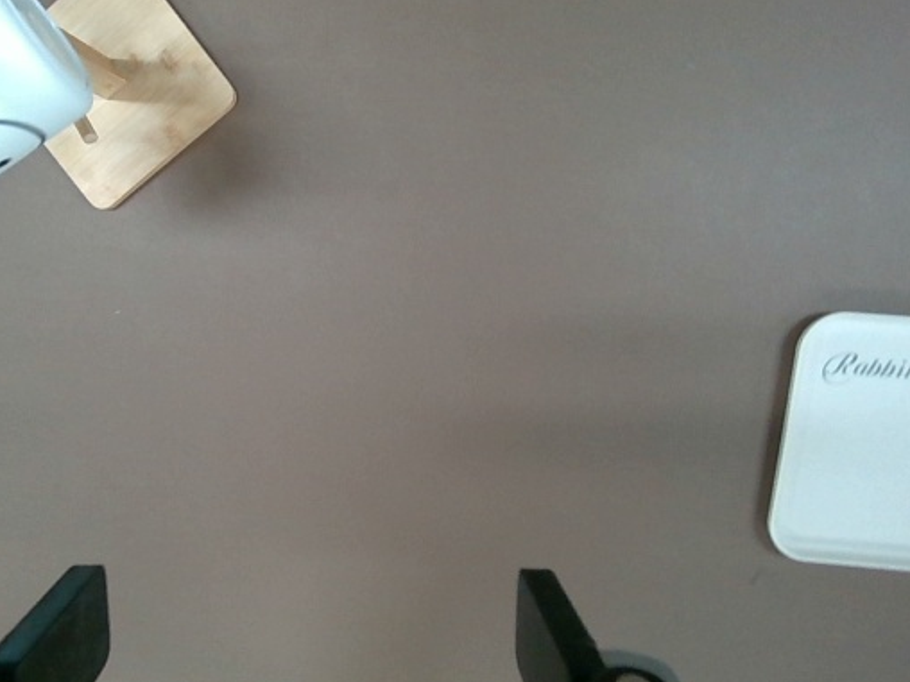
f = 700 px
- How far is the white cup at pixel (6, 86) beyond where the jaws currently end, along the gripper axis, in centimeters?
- 18 centimeters.
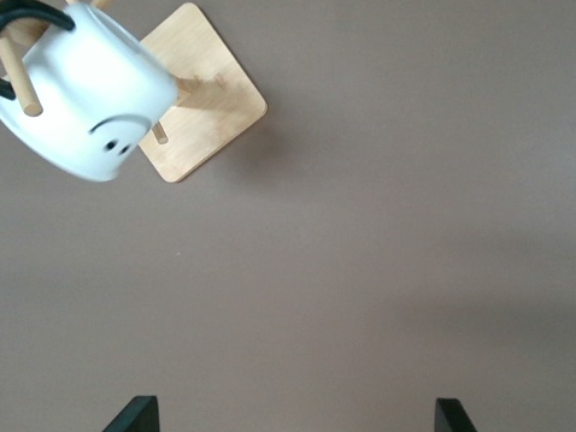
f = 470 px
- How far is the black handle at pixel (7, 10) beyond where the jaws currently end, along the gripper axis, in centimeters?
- 12 centimeters.
